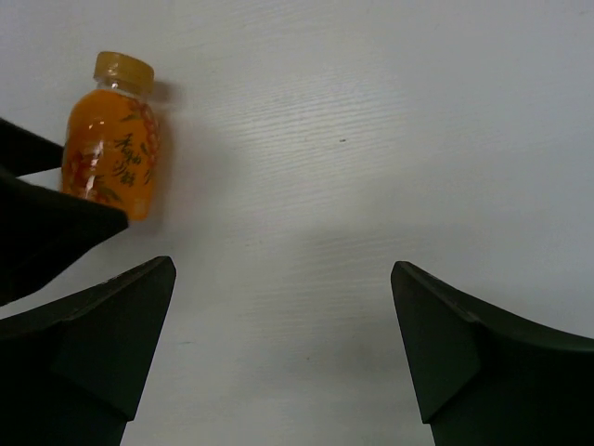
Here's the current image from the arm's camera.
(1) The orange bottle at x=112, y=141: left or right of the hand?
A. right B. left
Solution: B
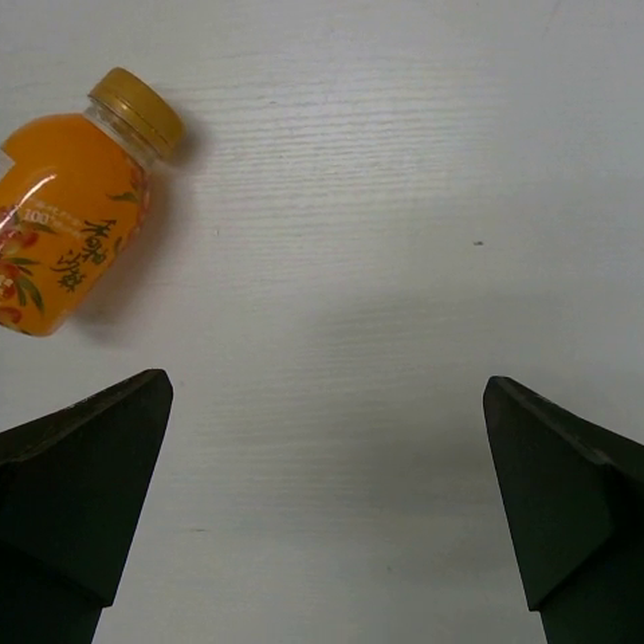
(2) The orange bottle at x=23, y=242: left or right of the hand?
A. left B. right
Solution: A
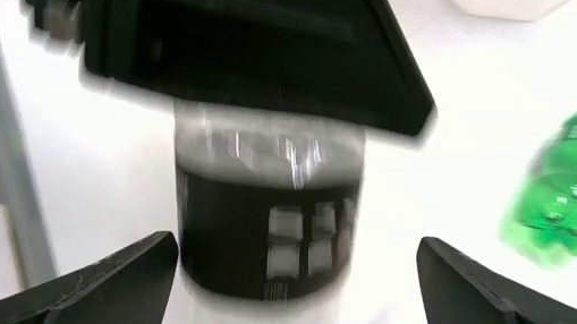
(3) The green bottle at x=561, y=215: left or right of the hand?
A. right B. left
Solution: A
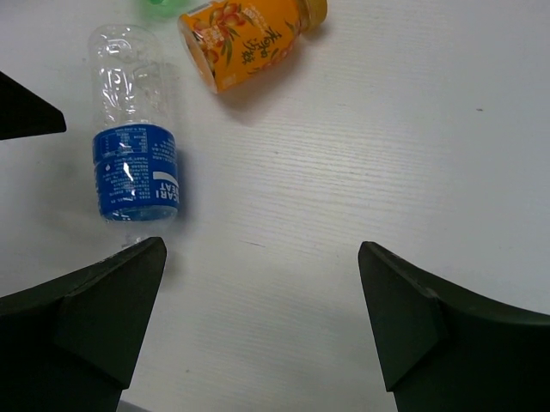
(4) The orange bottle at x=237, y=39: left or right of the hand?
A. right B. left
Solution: B
